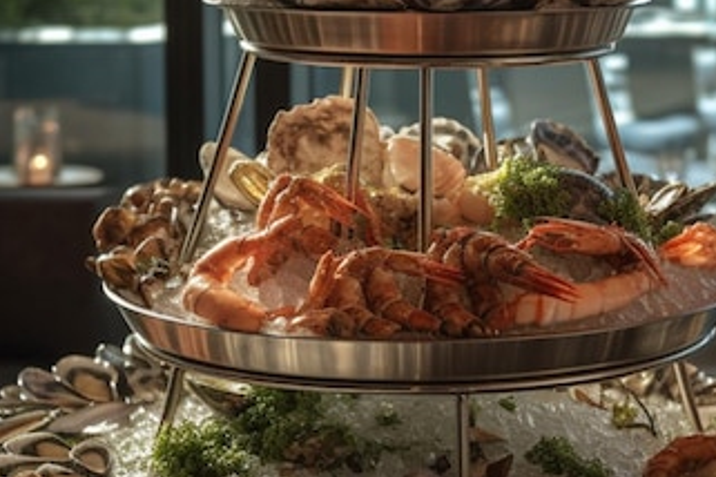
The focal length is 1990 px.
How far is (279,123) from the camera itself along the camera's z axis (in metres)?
2.73

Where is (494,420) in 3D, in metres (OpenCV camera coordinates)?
(0.18, 0.24, 2.61)

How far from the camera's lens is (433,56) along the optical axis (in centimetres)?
227

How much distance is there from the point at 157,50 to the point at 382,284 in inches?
121

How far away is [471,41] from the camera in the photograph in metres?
2.26

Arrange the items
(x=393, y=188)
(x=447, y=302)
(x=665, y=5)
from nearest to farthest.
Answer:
(x=447, y=302) → (x=393, y=188) → (x=665, y=5)

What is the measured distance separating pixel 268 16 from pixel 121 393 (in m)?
0.87

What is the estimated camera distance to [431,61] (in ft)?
7.44

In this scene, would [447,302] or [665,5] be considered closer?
[447,302]

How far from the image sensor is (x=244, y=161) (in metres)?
2.78

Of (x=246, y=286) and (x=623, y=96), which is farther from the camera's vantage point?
(x=623, y=96)

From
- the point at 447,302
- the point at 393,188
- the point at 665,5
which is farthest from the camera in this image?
the point at 665,5

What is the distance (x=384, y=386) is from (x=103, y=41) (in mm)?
3207

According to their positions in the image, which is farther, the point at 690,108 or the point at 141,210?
the point at 690,108

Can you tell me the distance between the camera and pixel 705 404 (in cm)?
302

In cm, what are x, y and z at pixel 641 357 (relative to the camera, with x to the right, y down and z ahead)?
(33, 14, 232)

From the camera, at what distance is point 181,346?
2.33m

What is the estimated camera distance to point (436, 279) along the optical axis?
224 centimetres

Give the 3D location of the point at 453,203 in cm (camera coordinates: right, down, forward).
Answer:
(12, -4, 253)

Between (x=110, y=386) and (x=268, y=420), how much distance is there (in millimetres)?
481

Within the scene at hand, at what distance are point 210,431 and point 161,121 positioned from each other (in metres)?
2.76

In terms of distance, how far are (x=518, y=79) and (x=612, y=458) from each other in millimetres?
2446

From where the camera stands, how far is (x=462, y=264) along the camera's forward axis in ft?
7.42
